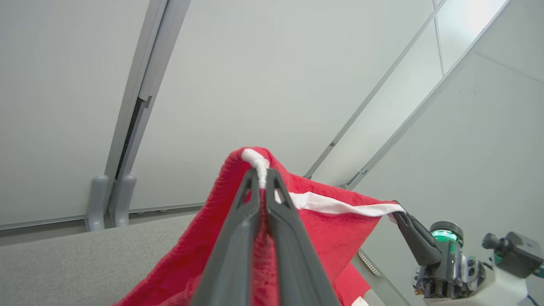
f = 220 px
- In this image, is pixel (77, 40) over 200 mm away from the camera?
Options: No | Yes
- Yes
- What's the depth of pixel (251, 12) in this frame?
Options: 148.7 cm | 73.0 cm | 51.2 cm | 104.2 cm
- 51.2 cm
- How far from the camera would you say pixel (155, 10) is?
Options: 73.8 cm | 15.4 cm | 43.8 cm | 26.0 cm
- 43.8 cm
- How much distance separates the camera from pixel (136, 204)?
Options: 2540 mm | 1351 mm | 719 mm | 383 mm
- 719 mm
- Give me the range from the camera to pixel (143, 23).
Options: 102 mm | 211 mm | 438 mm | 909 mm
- 438 mm
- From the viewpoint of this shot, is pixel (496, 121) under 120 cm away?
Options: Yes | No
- Yes
